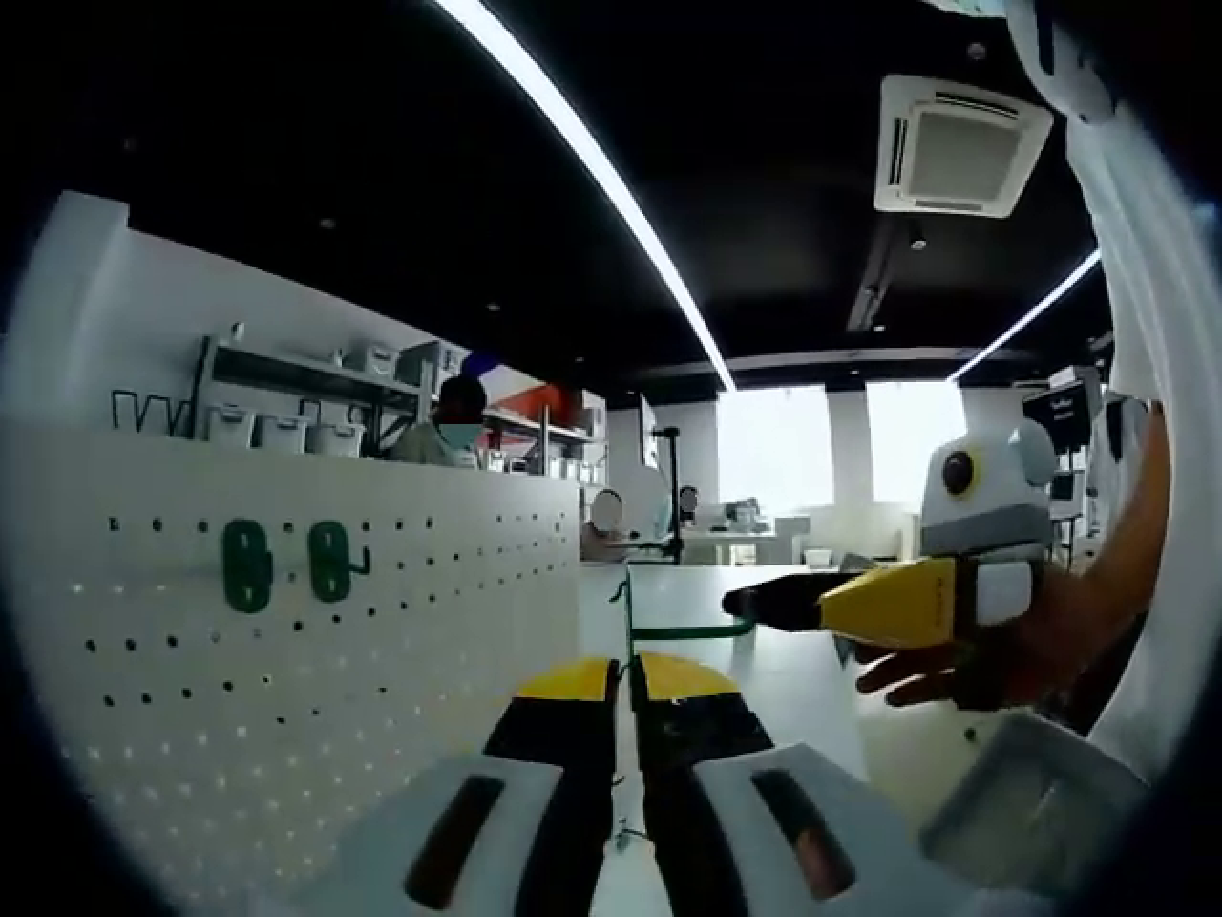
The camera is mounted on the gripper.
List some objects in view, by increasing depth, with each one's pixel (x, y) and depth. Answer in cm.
- white storage bin: [275, 432], 150.6 cm
- white storage bin: [329, 440], 183.3 cm
- white storage bin: [379, 360], 224.5 cm

